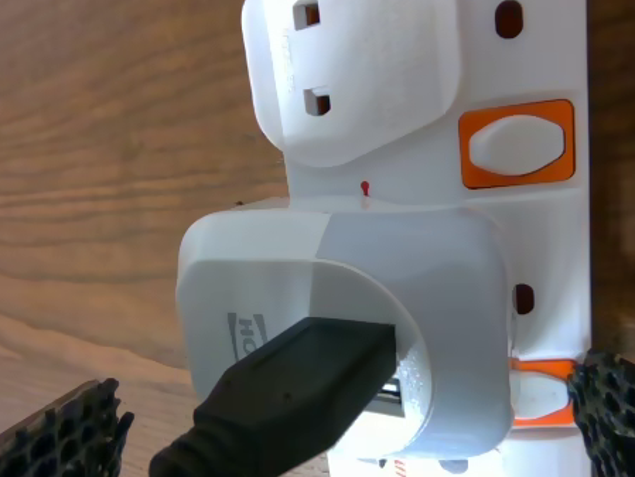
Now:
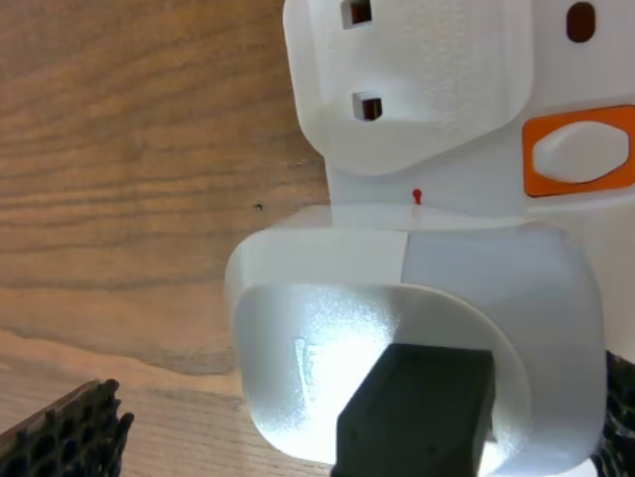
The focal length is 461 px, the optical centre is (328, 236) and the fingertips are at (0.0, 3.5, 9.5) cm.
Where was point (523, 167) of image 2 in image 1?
[461, 160]
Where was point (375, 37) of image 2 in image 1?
[323, 37]
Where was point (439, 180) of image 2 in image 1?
[384, 172]
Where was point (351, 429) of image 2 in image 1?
[228, 379]
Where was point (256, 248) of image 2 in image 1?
[203, 228]
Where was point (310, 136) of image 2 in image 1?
[266, 131]
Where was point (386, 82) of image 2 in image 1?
[333, 79]
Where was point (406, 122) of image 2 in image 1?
[351, 116]
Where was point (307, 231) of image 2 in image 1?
[247, 213]
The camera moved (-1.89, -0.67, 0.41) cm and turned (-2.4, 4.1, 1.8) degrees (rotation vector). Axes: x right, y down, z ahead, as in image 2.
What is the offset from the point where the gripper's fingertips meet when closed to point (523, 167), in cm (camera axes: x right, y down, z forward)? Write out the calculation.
Match in image 1: (461, 160)
Lens distortion: small
With the camera's turn undone = (461, 160) rotated by (2.4, -4.1, -1.8) degrees = (424, 138)
Parallax in x = 424 − 523 = -99 px
Pixels from centre = 424 − 328 = 96 px
Depth = (focal length × move right − pixels from centre × move ahead) ÷ parallax = (461 × (-1.89) − 96 × 0.41) ÷ (-99) = (-871.29 − 39.36) ÷ (-99) = -910.65 ÷ (-99) = 9.2 cm
Right of the camera = (x − centre x) × depth ÷ focal length = (523 − 328) × 9.2 ÷ 461 = 3.9 cm
Down from the camera = (y − centre y) × depth ÷ focal length = (167 − 236) × 9.2 ÷ 461 = -1.4 cm
Offset = (right, down, depth) − fingertips = (3.9, -1.4, 9.2) − (0.0, 3.5, 9.5) = (3.9, -4.9, -0.3) cm
Is that point where the fingertips would close? no
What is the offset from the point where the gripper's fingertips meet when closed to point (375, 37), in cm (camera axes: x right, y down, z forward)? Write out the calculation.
Match in image 1: (323, 37)
Lens distortion: small
With the camera's turn undone = (323, 37) rotated by (2.4, -4.1, -1.8) degrees = (283, 14)
Parallax in x = 283 − 375 = -92 px
Pixels from centre = 283 − 328 = -45 px
Depth = (focal length × move right − pixels from centre × move ahead) ÷ parallax = (461 × (-1.89) − (-45) × 0.41) ÷ (-92) = (-871.29 − (-18.45)) ÷ (-92) = -852.84 ÷ (-92) = 9.3 cm
Right of the camera = (x − centre x) × depth ÷ focal length = (375 − 328) × 9.3 ÷ 461 = 0.9 cm
Down from the camera = (y − centre y) × depth ÷ focal length = (37 − 236) × 9.3 ÷ 461 = -4.0 cm
Offset = (right, down, depth) − fingertips = (0.9, -4.0, 9.3) − (0.0, 3.5, 9.5) = (0.9, -7.5, -0.2) cm
Is that point where the fingertips would close? no
